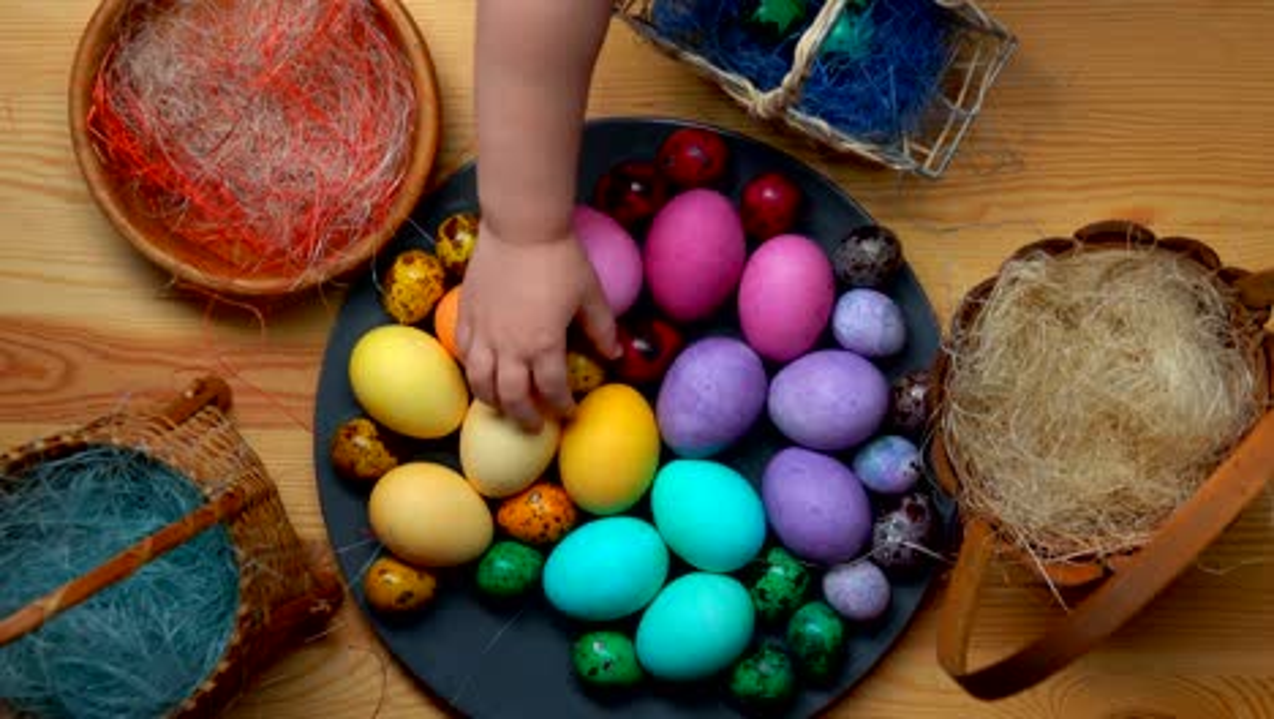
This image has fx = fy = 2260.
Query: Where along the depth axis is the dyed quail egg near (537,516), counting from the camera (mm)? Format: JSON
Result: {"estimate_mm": 982}
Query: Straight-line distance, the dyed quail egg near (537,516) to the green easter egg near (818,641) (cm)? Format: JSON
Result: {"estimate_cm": 13.2}
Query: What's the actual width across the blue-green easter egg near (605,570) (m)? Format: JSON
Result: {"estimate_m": 0.042}
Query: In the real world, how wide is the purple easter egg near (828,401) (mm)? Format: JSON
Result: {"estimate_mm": 43}
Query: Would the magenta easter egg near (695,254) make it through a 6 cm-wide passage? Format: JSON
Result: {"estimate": true}
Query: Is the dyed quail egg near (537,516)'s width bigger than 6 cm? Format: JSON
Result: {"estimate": false}
